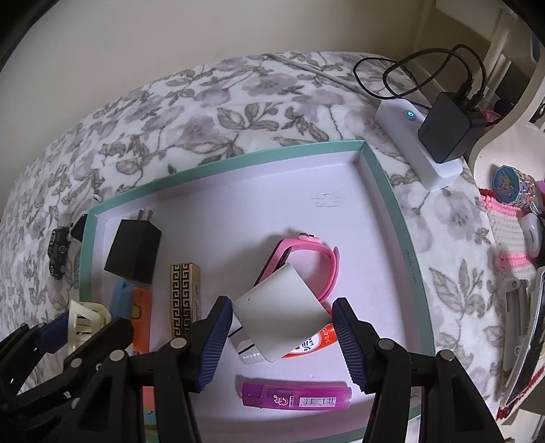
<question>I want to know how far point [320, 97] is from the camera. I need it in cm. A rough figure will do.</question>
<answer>25cm.</answer>
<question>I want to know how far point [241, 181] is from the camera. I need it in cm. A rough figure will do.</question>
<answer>20cm.</answer>
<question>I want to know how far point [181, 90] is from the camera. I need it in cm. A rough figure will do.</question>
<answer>29cm.</answer>
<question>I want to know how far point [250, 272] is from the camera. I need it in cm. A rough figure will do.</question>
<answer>17cm.</answer>
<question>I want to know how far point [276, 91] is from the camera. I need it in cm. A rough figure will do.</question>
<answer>26cm.</answer>
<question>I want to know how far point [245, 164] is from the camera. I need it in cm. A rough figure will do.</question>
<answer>18cm.</answer>
